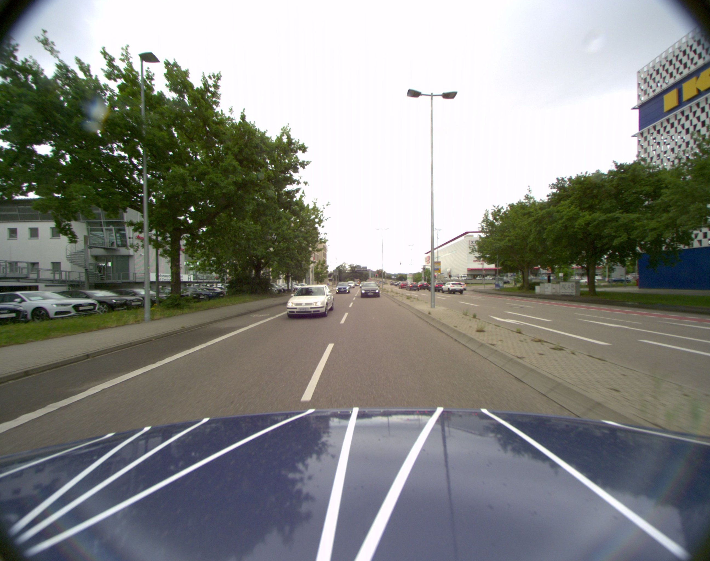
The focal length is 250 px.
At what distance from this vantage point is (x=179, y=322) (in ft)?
33.5

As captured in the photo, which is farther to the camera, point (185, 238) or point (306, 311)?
point (185, 238)

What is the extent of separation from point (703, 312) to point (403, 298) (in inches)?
672

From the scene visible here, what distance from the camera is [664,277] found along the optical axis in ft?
101

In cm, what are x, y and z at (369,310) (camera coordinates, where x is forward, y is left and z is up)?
(1364, -71, -150)

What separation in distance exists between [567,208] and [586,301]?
342 inches

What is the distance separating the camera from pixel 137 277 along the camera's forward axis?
3100 cm

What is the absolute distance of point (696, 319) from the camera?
12.1 metres

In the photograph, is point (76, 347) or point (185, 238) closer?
point (76, 347)

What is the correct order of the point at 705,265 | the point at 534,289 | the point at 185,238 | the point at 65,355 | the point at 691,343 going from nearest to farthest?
the point at 65,355, the point at 691,343, the point at 185,238, the point at 705,265, the point at 534,289

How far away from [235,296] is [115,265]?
22.8 m

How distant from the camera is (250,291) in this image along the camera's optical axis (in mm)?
24239

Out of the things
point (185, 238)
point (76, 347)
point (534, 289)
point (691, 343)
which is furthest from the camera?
point (534, 289)

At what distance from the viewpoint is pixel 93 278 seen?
94.2 ft

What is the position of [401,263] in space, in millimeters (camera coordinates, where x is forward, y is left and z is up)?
(59606, -10738, 4837)

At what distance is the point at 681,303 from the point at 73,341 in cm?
3407

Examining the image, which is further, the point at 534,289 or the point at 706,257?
the point at 534,289

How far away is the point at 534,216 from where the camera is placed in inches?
1149

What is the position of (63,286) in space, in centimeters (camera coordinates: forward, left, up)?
(2836, 3334, -39)

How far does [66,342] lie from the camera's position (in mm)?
7008

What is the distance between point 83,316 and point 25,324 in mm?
1735

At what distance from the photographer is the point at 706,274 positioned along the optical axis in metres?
27.0

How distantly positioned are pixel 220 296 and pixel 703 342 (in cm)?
2635
